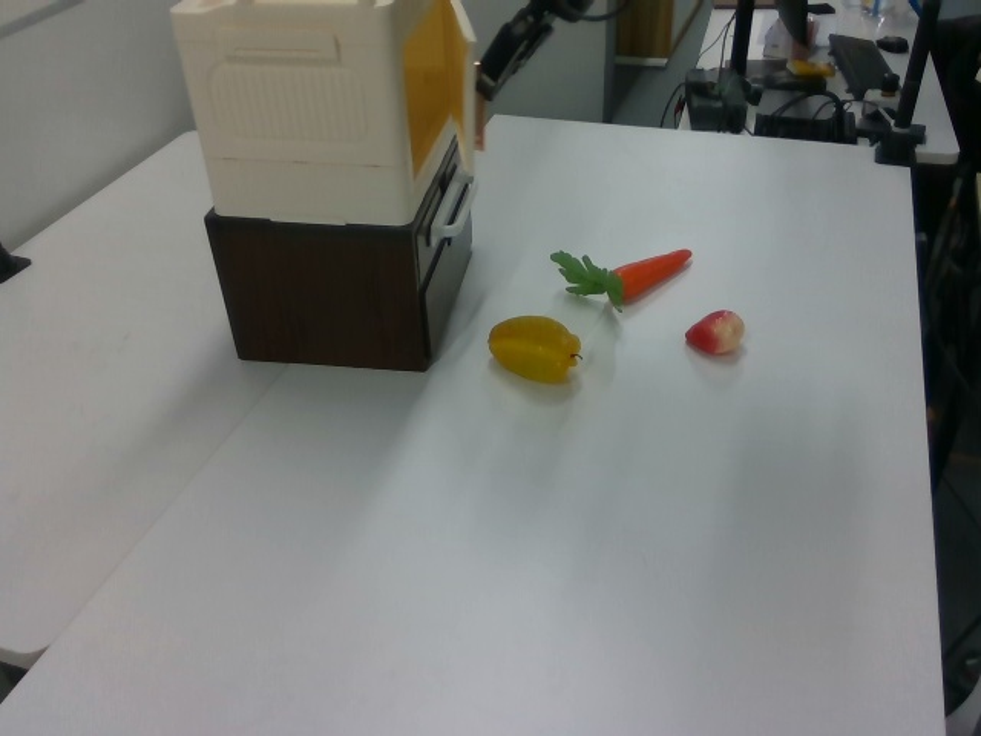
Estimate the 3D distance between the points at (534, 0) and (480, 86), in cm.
11.4
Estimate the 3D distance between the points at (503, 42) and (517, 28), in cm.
2.0
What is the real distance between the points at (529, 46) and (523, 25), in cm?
3.6
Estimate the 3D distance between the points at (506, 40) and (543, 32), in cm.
5.0
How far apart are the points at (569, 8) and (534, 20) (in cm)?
3.8
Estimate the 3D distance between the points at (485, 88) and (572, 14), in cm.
12.5
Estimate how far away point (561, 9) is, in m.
0.97
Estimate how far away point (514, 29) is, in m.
0.96
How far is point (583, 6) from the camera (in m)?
0.98
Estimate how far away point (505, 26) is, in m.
0.96
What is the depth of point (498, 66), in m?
1.01
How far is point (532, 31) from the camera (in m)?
0.98
